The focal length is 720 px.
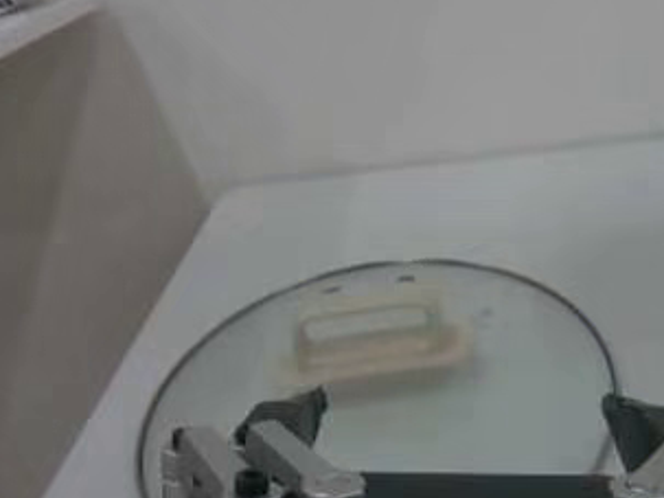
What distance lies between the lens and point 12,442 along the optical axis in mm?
978

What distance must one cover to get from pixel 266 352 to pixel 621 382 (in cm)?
22.8

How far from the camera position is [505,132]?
689 mm

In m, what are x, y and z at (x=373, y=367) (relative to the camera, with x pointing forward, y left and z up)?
(0.413, -0.025, -0.067)

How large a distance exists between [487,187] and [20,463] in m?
0.721

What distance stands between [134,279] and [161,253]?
0.049 meters

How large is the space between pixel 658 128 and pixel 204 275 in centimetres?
44.5

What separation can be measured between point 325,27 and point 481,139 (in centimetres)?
18.2

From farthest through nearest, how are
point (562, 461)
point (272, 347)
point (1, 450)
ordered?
point (1, 450)
point (272, 347)
point (562, 461)

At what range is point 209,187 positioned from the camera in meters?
0.763

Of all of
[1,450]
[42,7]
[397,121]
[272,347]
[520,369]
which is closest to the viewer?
[520,369]

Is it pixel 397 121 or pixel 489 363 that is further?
pixel 397 121

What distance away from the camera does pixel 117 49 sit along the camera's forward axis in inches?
27.74

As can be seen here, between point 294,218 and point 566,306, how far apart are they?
28.2 centimetres

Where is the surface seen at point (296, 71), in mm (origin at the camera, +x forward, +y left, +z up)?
(690, 31, 168)

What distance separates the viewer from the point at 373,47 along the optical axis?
26.26 inches

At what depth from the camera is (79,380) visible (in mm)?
912

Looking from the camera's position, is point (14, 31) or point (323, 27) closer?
point (14, 31)

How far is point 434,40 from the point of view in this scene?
0.655 metres

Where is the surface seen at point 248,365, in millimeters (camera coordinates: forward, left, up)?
(485, 52, -75)

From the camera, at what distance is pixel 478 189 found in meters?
0.643

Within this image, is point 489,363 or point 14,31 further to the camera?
point 14,31

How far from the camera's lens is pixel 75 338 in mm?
882
